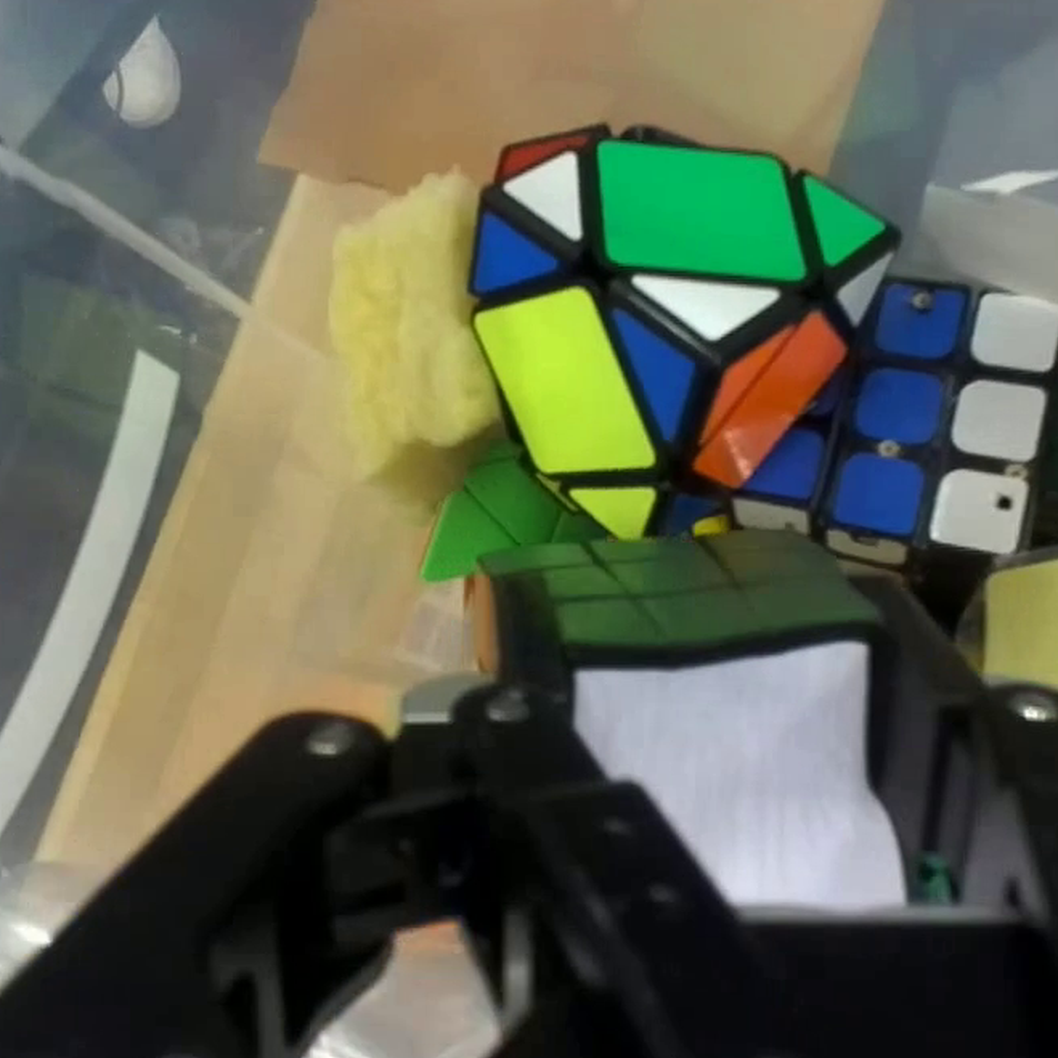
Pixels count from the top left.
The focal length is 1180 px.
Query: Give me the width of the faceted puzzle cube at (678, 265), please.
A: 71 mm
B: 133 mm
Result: A: 71 mm
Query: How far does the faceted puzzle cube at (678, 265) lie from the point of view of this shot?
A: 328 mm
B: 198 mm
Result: B: 198 mm
